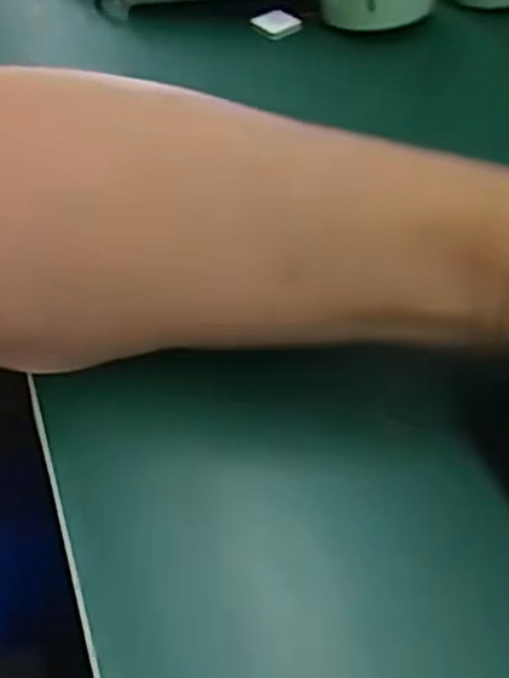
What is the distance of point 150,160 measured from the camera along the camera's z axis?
0.770 feet

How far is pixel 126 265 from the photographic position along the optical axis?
0.245 m

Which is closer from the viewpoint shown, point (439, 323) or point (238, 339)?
point (439, 323)

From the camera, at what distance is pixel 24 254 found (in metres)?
0.243

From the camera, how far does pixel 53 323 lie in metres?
0.250

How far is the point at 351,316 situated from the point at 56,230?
0.318ft

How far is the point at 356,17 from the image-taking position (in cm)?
42.5

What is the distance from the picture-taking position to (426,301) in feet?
0.729

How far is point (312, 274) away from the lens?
228mm

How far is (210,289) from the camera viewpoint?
0.789ft

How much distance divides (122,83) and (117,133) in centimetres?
1.9

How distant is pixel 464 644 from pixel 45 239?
0.630ft

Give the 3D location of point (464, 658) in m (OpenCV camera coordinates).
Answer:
(0.070, 0.106, 0.255)

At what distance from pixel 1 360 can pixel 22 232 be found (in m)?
0.048

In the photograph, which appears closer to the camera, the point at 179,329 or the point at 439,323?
the point at 439,323

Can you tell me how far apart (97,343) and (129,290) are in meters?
0.024

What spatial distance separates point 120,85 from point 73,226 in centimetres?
4.7

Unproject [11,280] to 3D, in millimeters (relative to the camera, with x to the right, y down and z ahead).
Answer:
(-78, -19, 244)

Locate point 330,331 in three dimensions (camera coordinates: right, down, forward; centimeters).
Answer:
(2.4, -0.2, 24.0)

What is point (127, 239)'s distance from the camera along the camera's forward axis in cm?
24.3
